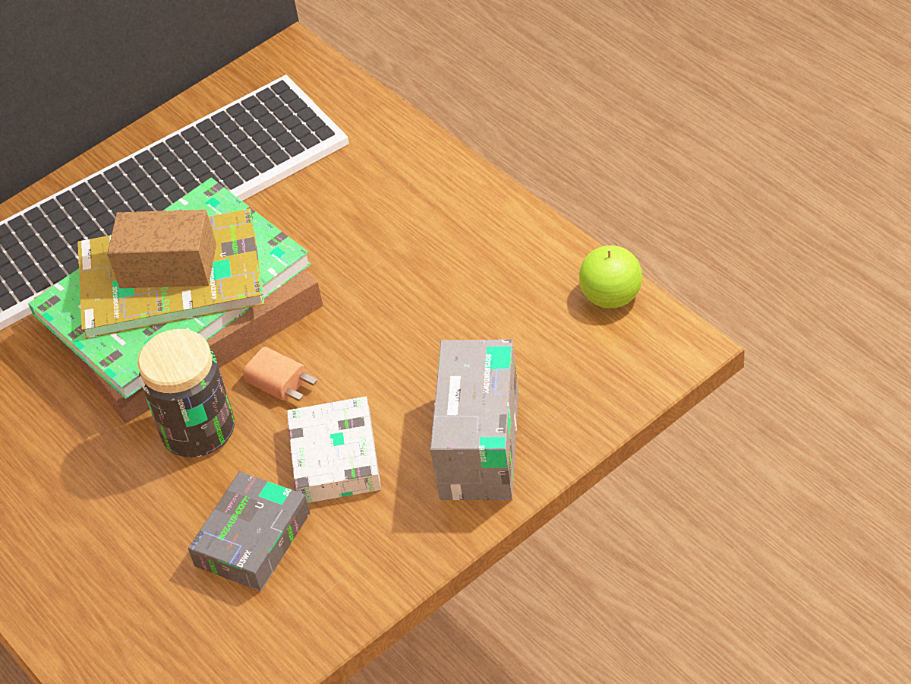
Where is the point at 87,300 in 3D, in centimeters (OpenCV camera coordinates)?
(-35.4, -4.0, 177.5)

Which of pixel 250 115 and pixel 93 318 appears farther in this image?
pixel 250 115

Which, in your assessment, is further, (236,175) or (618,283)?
(236,175)

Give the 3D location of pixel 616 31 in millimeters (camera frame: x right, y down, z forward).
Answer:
(259, -501, 2975)

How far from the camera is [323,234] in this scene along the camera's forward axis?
1.896 metres

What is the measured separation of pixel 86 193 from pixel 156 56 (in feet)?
0.613

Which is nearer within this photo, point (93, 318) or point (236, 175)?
point (93, 318)

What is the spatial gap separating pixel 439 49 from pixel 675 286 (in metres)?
0.646

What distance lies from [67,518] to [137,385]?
0.460 feet

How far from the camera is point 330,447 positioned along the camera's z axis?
168.4 cm

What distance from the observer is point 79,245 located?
1825 mm

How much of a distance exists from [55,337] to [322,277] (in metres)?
0.272

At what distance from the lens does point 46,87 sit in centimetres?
195.0

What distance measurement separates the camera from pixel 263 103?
2014mm

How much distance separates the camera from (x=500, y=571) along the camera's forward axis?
7.646 ft

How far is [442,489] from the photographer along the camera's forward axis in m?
1.651

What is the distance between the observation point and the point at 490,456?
160.8 centimetres
